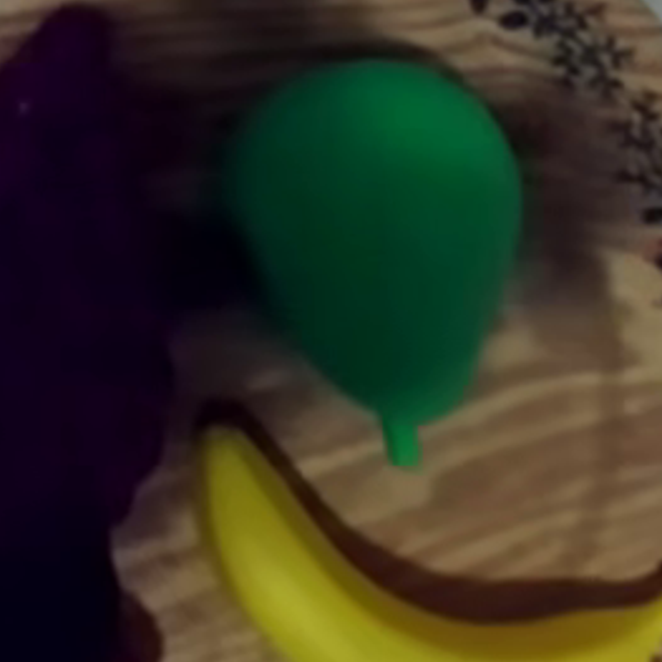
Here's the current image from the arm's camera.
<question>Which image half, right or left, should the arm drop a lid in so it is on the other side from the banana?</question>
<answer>Left.</answer>
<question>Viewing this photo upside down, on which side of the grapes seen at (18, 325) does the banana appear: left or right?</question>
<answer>Left.</answer>
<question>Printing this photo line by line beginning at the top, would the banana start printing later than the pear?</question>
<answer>Yes.</answer>
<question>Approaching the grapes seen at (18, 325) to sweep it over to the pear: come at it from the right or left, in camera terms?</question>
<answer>Left.</answer>
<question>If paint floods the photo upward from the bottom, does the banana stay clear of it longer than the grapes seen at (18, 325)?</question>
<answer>No.</answer>
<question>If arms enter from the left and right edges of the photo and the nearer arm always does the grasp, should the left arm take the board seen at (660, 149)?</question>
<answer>No.</answer>
